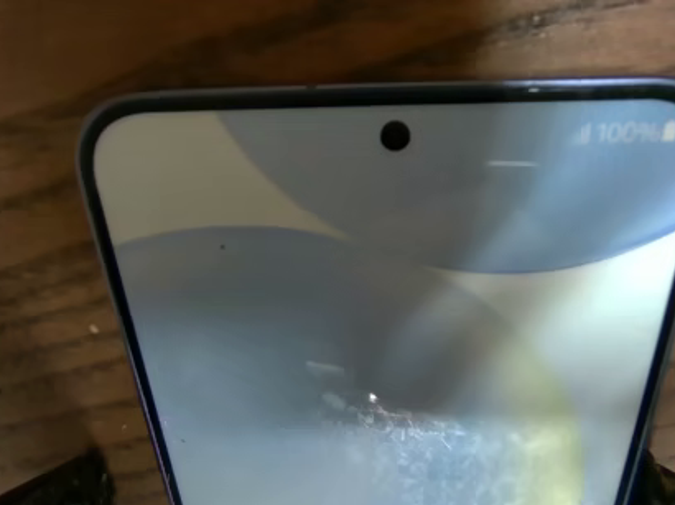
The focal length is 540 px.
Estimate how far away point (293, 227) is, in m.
0.066
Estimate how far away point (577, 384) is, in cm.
7.7
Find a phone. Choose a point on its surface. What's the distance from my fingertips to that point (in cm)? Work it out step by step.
Where the fingertips would meet: pixel (366, 486), depth ≈ 9.5 cm
Phone: pixel (397, 252), depth ≈ 6.7 cm
Ahead = object depth − fingertip depth = 6.7 − 9.5 = -2.8 cm
Right of the fingertips ≈ 0.4 cm
Down from the fingertips ≈ -3.9 cm
Straight-line distance = √(ahead² + right² + down²) = √((-2.8)² + 0.4² + (-3.9)²) = 4.8 cm
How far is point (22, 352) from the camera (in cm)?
8.4
